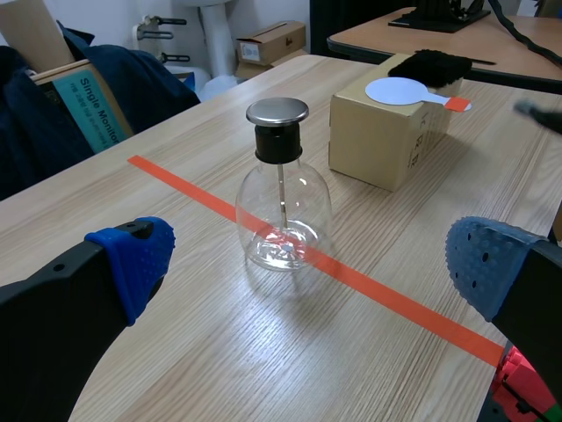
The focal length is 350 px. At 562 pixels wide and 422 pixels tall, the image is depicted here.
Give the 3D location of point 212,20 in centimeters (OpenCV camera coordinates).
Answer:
(-48.7, -134.4, 232.7)

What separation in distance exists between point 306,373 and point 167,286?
0.526 ft

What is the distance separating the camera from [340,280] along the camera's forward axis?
33.1cm

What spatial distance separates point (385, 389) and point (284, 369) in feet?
0.25

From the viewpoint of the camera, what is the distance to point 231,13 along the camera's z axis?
2472 millimetres

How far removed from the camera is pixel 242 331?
0.30 metres

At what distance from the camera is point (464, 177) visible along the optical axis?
17.07 inches

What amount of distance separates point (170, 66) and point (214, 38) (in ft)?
1.20

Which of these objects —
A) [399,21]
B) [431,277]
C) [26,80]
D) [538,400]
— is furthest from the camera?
[399,21]

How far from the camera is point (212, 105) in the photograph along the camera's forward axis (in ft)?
2.12

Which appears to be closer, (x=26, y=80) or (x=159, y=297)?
(x=159, y=297)

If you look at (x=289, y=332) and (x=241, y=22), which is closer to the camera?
(x=289, y=332)

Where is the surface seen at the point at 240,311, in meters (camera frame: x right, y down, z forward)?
(-0.040, 0.085, 0.315)

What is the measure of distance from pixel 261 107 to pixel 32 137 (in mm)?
440

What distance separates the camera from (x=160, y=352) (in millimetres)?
291

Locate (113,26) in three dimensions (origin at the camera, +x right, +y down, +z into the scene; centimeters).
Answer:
(-92.2, -104.0, 185.4)

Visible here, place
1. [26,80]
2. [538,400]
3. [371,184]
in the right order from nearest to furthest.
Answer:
[538,400] < [371,184] < [26,80]

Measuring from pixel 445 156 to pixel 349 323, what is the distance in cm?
29.5

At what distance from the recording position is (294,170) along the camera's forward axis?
0.29m

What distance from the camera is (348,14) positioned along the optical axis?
1249 mm

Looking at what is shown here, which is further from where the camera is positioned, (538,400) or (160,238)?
(538,400)

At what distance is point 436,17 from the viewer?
0.93m

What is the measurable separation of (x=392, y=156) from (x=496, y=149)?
189mm
